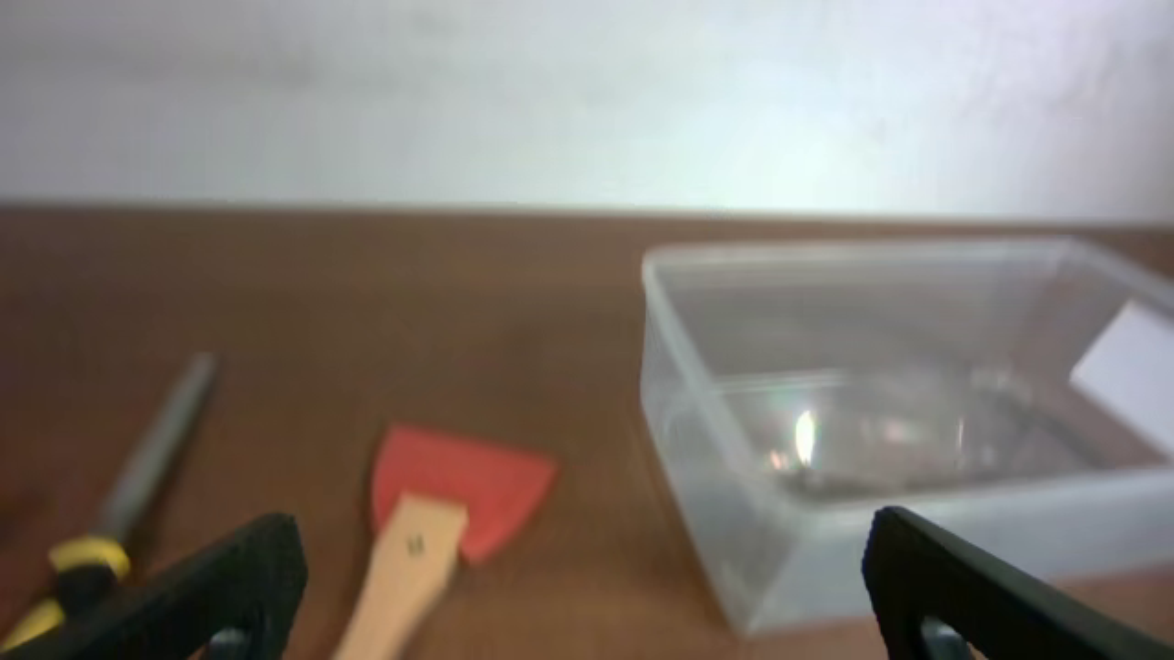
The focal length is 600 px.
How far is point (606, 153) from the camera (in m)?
0.604
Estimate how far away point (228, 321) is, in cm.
42.0
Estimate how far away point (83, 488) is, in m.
0.298
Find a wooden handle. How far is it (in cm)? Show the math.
Pixel: (413, 556)
Edges: (367, 571), (438, 597)
Apparent span = √((438 - 367)² + (597 - 571)²) = 76 px
True span ≈ 3.3 cm
Distance = focal length · true span / apparent span = 600 · 3.3 / 76 = 26.1 cm
